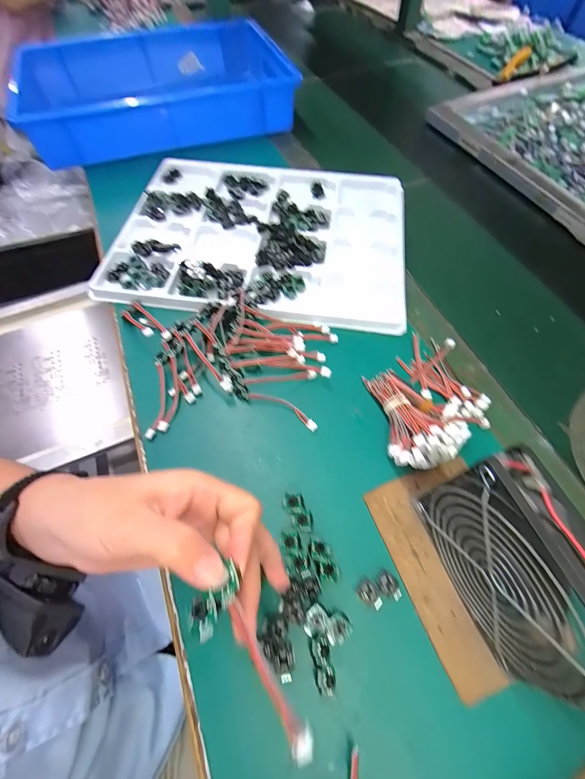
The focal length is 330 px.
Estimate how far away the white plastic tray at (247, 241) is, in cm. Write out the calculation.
Opposite edges: (90, 279), (407, 315)
Actual size ≈ 41.1 cm
Size in pixels = √((407 - 90)² + (315 - 279)²) = 319 px
Distance = focal length · actual size / size in pixels = 330 · 41.1 / 319 = 42.5 cm
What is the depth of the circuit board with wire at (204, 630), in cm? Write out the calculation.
Opposite edges: (224, 560), (312, 756)
Actual size ≈ 9.6 cm
Size in pixels = √((312 - 224)² + (756 - 560)²) = 215 px
Distance = focal length · actual size / size in pixels = 330 · 9.6 / 215 = 14.7 cm
